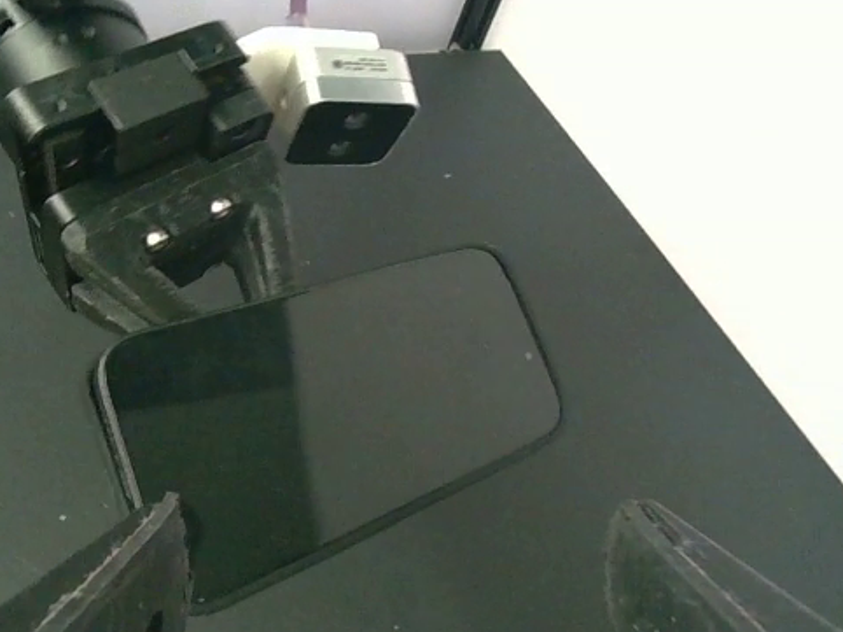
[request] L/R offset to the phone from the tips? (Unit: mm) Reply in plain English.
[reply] About 25 millimetres to the left.
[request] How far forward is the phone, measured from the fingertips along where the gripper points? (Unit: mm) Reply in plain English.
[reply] Around 86 millimetres to go.
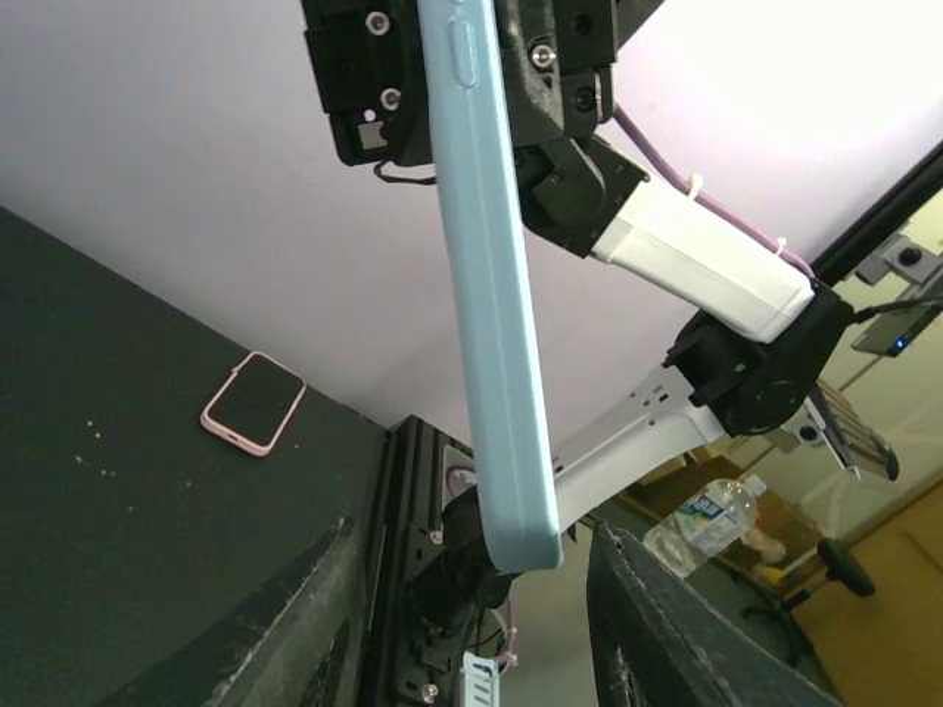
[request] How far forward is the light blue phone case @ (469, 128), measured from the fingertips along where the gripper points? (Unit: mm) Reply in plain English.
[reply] Around 25 millimetres to go.
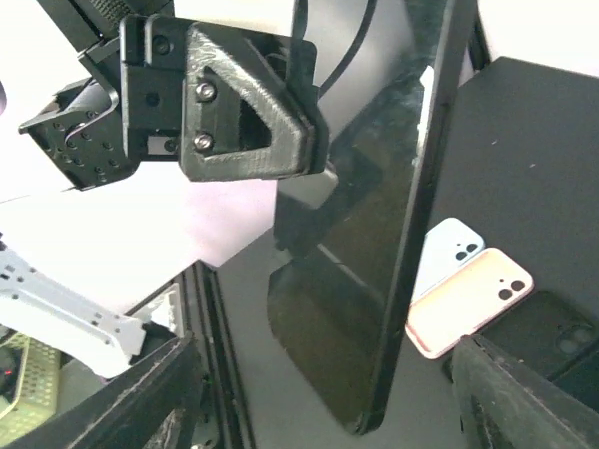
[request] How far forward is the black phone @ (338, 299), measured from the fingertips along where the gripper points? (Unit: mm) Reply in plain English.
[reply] Around 21 millimetres to go.
